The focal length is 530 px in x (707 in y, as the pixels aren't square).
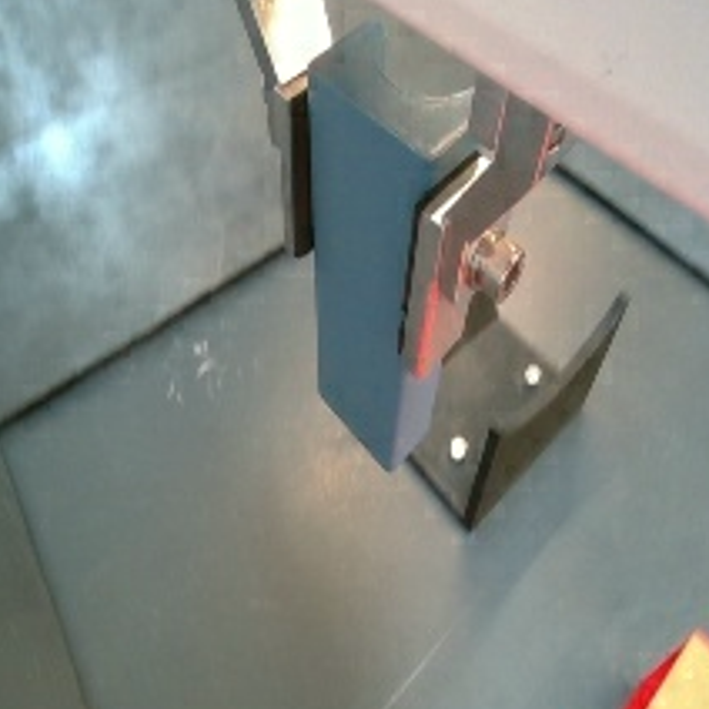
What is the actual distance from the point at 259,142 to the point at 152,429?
0.193 m

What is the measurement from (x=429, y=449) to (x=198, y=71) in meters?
0.275

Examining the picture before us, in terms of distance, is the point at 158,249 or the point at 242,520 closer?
the point at 242,520

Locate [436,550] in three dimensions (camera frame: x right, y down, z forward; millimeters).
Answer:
(48, 86, 305)

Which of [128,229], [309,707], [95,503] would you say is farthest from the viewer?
[128,229]

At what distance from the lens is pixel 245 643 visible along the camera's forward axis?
0.887 ft

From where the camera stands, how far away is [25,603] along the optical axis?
25.6 cm

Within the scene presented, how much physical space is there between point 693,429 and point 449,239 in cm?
33.5

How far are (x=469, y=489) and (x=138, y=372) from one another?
233mm

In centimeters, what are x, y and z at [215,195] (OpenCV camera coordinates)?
(-10.7, -9.1, 40.2)

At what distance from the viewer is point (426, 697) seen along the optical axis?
10.31 inches

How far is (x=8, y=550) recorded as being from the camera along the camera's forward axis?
270 millimetres

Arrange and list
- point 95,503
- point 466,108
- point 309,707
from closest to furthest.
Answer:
point 466,108 < point 309,707 < point 95,503

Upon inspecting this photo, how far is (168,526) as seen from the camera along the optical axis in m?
0.303

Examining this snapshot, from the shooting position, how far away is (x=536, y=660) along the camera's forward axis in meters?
0.275

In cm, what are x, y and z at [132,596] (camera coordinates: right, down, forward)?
(-12.3, 10.1, 28.0)

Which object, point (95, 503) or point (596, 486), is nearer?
point (95, 503)

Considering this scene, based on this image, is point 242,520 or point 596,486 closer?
point 242,520

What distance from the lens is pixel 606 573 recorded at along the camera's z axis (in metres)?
0.303

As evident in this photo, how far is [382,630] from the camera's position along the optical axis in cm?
27.9

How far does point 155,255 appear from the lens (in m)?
0.378

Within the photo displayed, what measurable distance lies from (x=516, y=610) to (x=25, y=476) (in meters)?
0.301

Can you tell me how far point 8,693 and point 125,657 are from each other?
0.181 ft
